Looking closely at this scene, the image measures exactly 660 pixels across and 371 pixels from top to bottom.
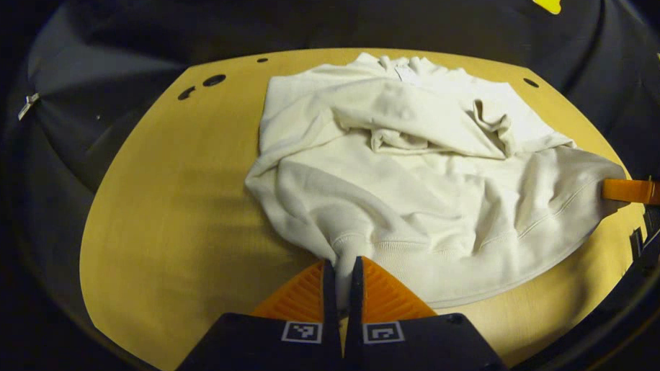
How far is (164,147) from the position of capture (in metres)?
0.299

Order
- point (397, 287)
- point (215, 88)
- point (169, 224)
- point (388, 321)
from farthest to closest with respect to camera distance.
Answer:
point (215, 88), point (169, 224), point (397, 287), point (388, 321)

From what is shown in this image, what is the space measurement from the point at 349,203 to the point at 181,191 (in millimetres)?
213

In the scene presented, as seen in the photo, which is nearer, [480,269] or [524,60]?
[480,269]

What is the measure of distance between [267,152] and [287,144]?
0.025 m

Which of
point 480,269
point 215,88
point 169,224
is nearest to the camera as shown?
point 480,269

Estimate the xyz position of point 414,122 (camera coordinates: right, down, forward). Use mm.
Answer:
(93, -78, 231)

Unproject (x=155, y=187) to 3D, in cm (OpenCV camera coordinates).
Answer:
(-24.0, 1.2, 25.2)

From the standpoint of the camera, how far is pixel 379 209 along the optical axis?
0.564 feet

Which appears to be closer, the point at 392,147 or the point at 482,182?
the point at 482,182

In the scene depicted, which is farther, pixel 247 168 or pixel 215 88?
pixel 215 88

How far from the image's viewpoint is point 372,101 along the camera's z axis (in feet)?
0.870

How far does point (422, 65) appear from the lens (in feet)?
1.297

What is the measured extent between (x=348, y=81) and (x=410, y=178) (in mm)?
259

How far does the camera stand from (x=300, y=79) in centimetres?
37.4

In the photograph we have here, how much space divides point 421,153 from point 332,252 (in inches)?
6.65

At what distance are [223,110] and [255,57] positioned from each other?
0.858 ft

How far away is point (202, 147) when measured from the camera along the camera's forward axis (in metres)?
0.293

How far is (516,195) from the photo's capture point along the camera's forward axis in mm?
189

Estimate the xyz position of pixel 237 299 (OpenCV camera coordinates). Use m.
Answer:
(-0.084, 0.118, 0.173)

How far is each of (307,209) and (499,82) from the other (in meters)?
0.557

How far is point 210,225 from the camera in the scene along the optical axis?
220mm

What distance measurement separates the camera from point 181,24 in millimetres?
329
